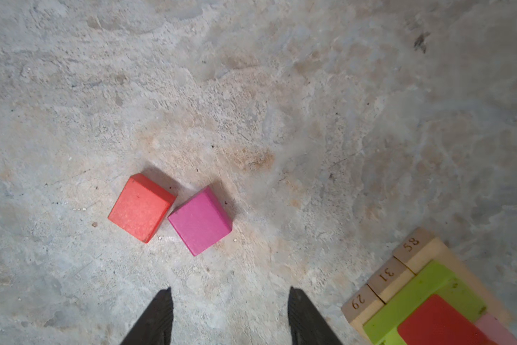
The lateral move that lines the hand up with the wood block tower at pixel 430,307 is 0.114 meters right.
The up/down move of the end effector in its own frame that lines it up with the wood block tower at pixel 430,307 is 0.035 meters down.
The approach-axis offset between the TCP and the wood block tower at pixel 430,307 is 0.022 meters.
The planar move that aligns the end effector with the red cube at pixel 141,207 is 0.053 meters left and 0.001 meters up.
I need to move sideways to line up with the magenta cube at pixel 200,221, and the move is 0.016 meters left.
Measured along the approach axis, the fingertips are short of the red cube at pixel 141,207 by 0.061 meters.
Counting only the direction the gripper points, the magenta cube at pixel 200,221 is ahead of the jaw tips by 0.057 meters.
